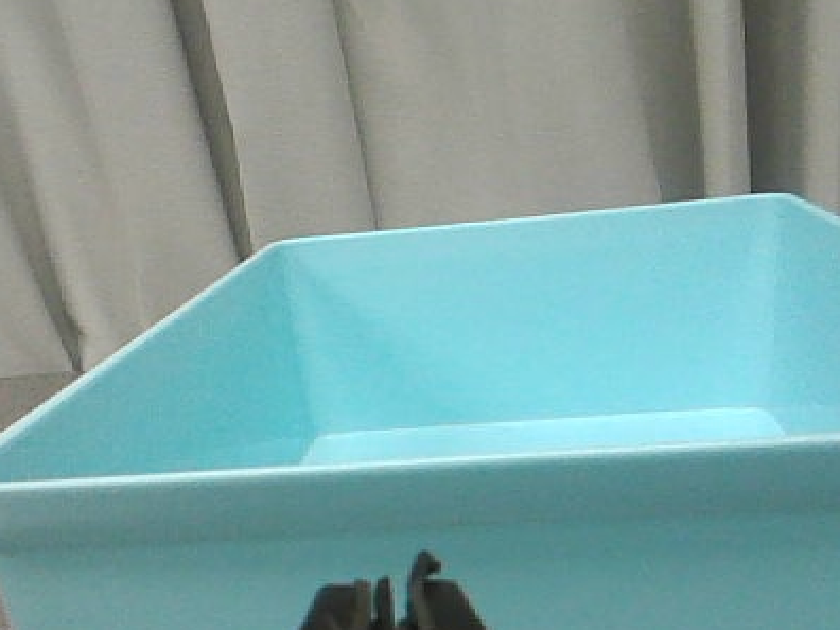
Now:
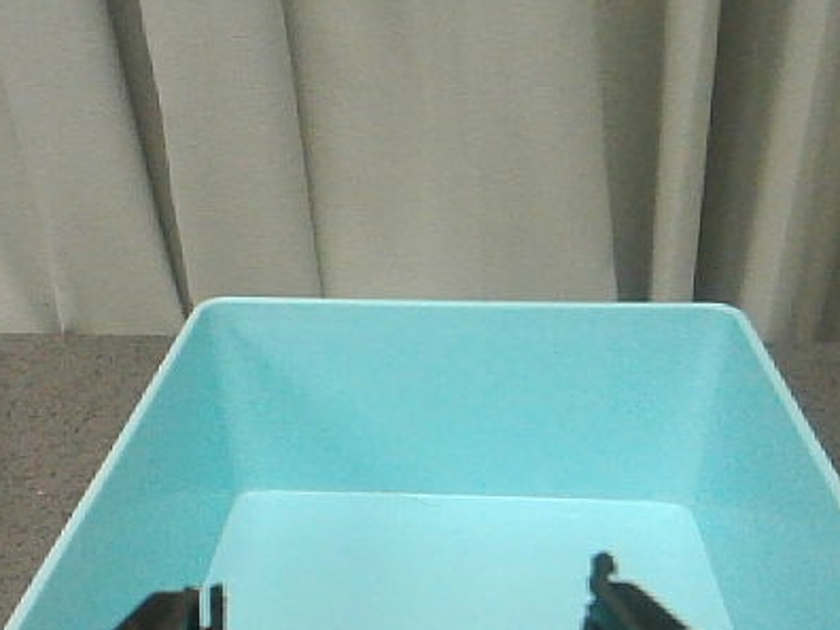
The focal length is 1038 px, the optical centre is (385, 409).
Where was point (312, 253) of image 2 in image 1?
hidden
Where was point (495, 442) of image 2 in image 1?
[563, 360]
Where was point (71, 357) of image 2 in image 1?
hidden
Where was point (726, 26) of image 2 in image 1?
[751, 12]
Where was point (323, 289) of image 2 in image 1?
hidden
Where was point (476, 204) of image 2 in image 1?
[530, 198]
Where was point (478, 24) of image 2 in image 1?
[516, 25]
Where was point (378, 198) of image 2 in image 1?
[437, 204]
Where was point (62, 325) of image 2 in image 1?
hidden
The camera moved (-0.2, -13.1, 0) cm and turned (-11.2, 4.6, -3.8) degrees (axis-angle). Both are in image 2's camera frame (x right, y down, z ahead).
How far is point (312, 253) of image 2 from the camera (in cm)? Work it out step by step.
Same point in image 1: hidden, so can't triangulate
Depth ≈ 63.5 cm
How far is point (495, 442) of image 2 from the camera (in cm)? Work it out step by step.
Same point in image 1: (563, 360)
Lens distortion: small
Without the rotation = (563, 360) rotated by (11.2, -4.6, 3.8) degrees = (491, 163)
Disparity in y = 163 - 442 = -279 px
Pixels from centre = 163 - 409 = -246 px
Depth = (focal length * move down - pixels from centre * move ahead) / disparity = (1038 * (-13.1) - (-246) * 0) / (-279) = (-13597.8 - 0) / (-279) = -13597.8 / (-279) = 48.7 cm
